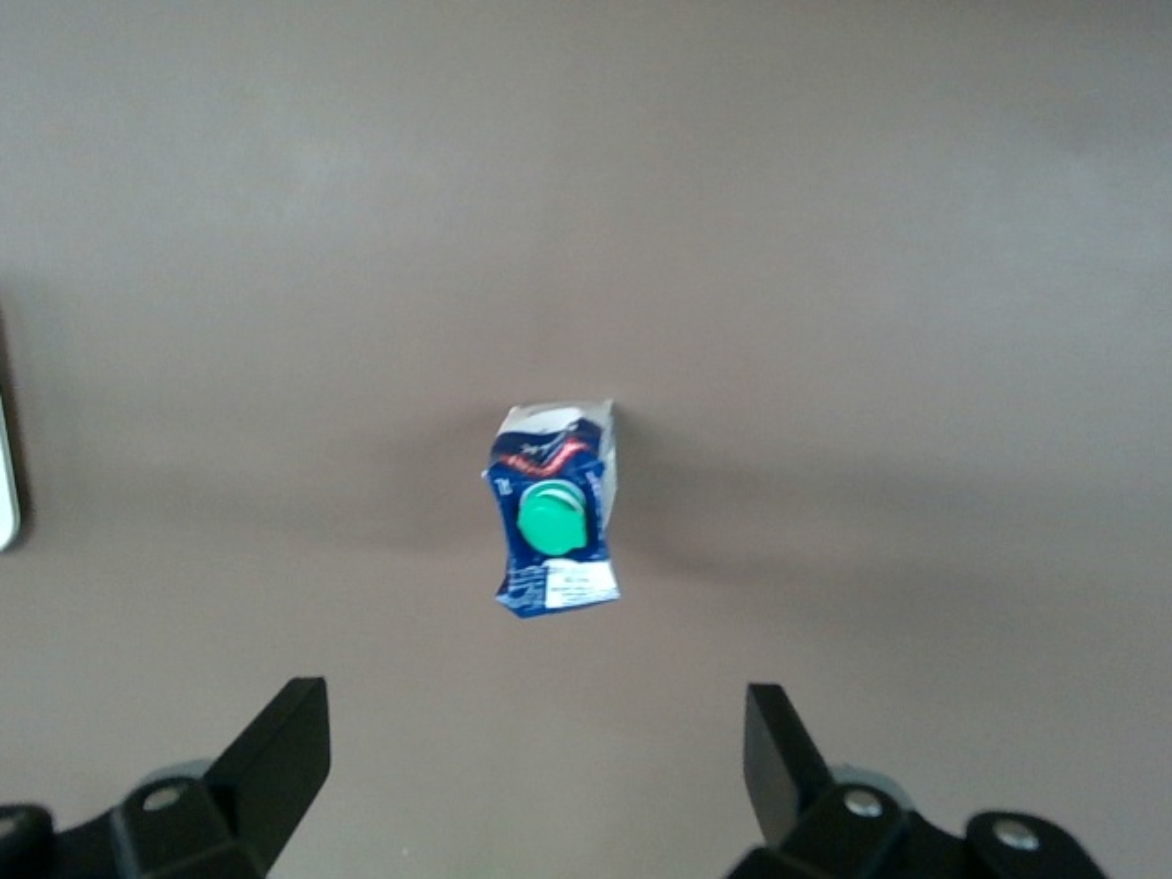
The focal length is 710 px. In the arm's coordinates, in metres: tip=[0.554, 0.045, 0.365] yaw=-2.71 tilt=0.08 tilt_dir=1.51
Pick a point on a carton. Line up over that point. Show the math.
Carton: at (553, 511)
Going straight down, the gripper lands at: (577, 499)
Gap right in the image ≈ -0.011 m
Gap up in the image ≈ -0.005 m
Image right, in the arm's axes = (cos(yaw), sin(yaw)) = (cos(-2.71), sin(-2.71)) = (-0.908, -0.418)
Image up, in the arm's axes = (-sin(yaw), cos(yaw)) = (0.418, -0.908)
Move = gap right × image right + gap up × image up = -0.011 × (-0.908, -0.418) + (-0.005) × (0.418, -0.908) = (0.008, 0.009) m
New position = tip + move = (0.554, 0.045) + (0.008, 0.009) = (0.562, 0.054) m
Distance to move = √(0.008² + 0.009²) = 0.012 m
Lined up already (within 0.02 m)? 0.012 < 0.02, so yes
